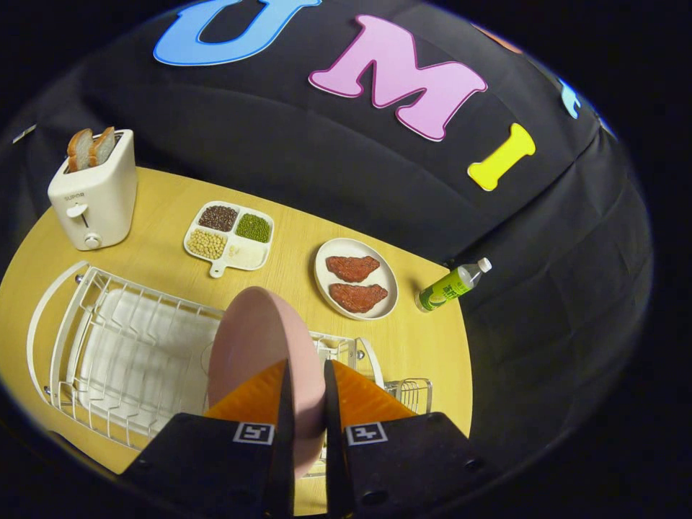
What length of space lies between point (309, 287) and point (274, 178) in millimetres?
329

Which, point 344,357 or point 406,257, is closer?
point 344,357

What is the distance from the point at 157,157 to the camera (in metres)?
0.40

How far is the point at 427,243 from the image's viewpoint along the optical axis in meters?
0.85

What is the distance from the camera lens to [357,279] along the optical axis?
0.48 meters

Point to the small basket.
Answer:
[412, 393]

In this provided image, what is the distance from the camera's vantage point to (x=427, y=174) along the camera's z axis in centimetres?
58.5

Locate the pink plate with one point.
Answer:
(261, 342)

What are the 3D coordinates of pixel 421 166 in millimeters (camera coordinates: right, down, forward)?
(205, -279, 560)

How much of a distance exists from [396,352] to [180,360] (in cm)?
38.5

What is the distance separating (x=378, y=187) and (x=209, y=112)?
18.54 inches

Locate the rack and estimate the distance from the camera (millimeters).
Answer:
[127,360], 182 millimeters

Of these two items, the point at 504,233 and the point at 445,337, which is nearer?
the point at 445,337

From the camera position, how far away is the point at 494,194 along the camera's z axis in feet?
2.20

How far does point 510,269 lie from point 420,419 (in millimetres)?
1005

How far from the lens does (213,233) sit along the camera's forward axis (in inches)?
14.84

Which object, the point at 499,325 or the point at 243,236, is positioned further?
the point at 499,325

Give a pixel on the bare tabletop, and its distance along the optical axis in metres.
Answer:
(293, 259), 0.451 metres

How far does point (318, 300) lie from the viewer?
16.49 inches

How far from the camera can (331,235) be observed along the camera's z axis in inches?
21.66

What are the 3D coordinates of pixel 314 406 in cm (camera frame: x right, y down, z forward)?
(-1.2, 7.8, 8.9)
